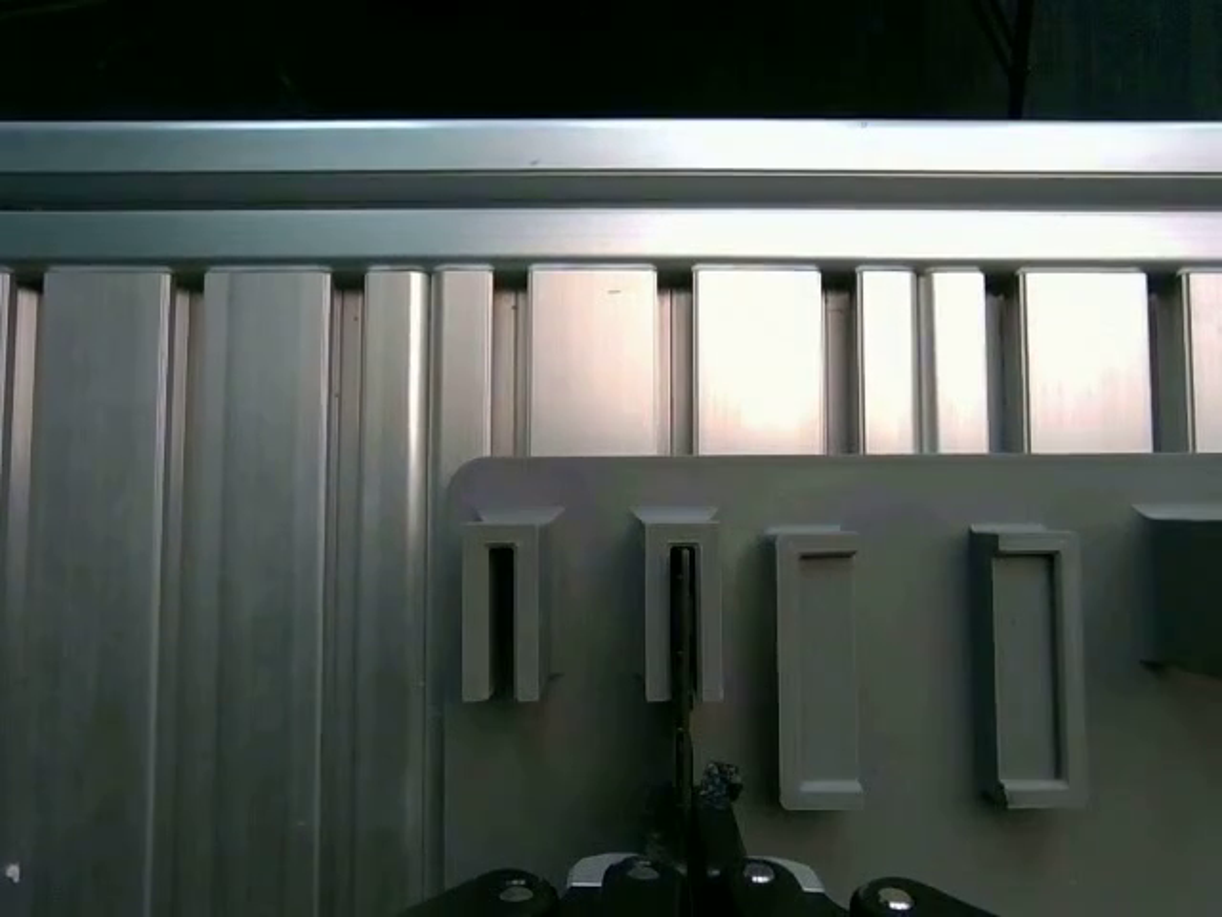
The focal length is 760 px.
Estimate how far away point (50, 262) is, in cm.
17.8
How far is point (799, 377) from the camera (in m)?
0.18
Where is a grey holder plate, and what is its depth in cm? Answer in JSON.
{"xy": [936, 629], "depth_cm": 17.1}
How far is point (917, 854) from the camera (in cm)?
17.0
